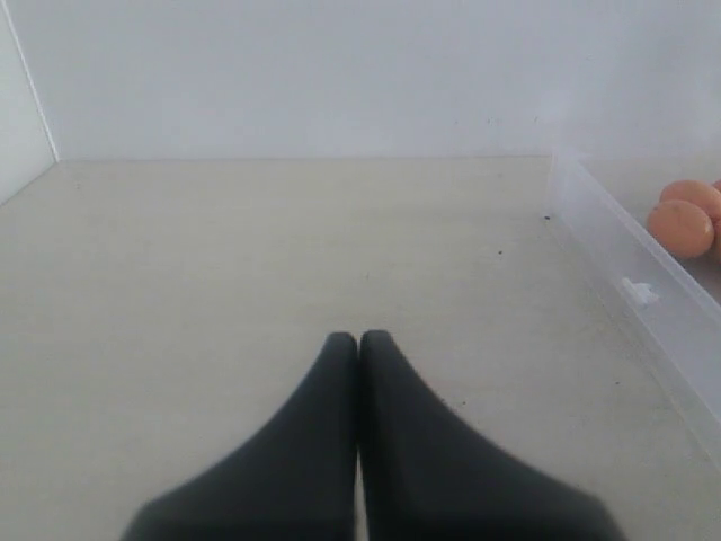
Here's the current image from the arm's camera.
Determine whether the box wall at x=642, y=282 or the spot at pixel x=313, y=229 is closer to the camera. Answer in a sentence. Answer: It's the box wall at x=642, y=282.
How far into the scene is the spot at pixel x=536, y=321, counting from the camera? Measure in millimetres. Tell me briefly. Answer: Looks like 297 mm.
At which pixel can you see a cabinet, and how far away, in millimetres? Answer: I'd need a view that shows the cabinet, and this one doesn't.
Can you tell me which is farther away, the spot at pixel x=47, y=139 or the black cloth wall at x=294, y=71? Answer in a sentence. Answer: I don't see any black cloth wall in this image.
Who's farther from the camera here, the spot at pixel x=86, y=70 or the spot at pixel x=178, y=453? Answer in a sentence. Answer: The spot at pixel x=86, y=70 is further away.
